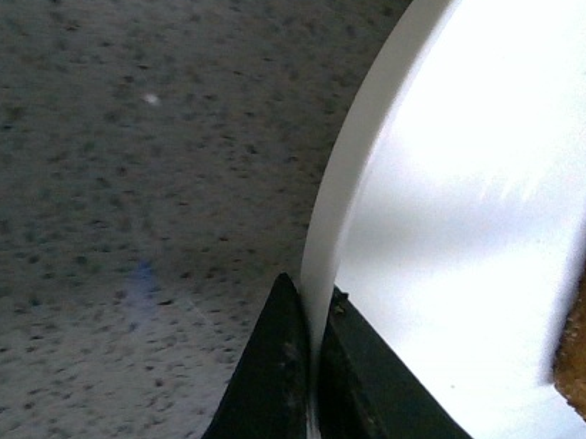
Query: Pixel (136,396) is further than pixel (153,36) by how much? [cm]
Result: About 2.2 cm.
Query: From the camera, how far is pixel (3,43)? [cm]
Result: About 10.4 cm.
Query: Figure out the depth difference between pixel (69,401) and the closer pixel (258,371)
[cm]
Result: About 5.5 cm.
